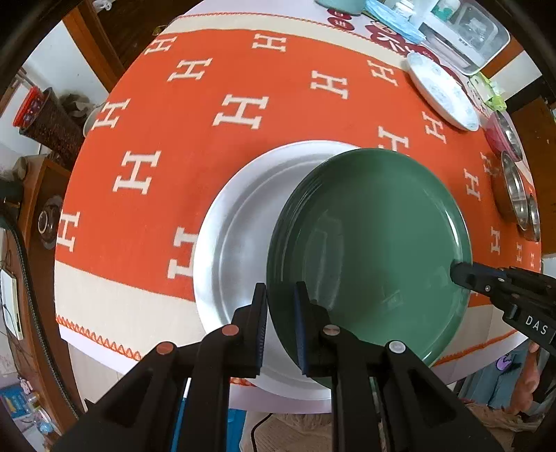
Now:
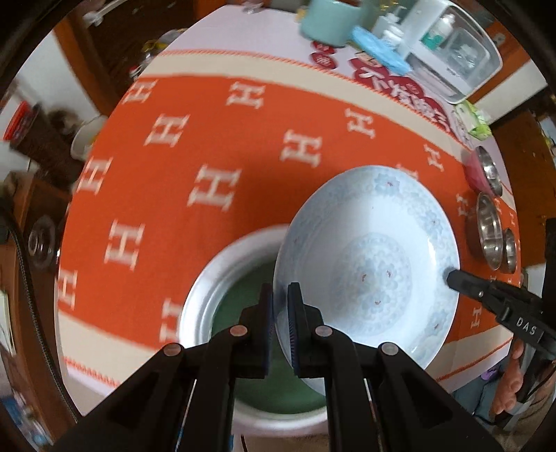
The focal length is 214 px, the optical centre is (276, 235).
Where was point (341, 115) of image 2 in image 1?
[363, 64]
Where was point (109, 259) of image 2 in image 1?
[119, 187]
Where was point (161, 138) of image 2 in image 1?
[184, 75]
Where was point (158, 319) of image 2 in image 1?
[168, 253]
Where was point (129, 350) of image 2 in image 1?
[130, 298]
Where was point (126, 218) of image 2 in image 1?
[141, 147]
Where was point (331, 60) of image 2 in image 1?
[348, 24]
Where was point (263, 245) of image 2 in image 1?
[297, 158]
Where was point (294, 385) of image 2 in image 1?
hidden
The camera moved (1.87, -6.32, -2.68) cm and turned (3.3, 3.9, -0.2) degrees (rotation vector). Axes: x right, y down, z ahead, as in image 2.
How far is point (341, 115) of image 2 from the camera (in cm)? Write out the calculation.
Match in image 1: (363, 64)
Lens distortion: too large to triangulate
Depth by eye: about 27.3 cm
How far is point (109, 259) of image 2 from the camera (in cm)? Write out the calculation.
Match in image 1: (119, 187)
Lens distortion: too large to triangulate
Depth by eye: about 18.3 cm
